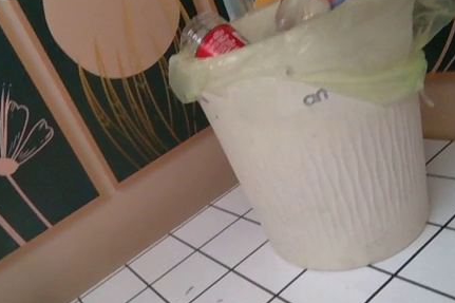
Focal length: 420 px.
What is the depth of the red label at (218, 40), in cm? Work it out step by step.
True size: about 4.6 cm
Opposite edges: (198, 47), (237, 34)
Apparent size = sqrt((237 - 198)^2 + (47 - 34)^2) = 41 px
Distance from the camera = focal length * true size / apparent size = 420 * 4.6 / 41 = 47.1 cm
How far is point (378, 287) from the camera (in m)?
0.474
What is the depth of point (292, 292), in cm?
52.4
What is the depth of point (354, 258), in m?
0.497
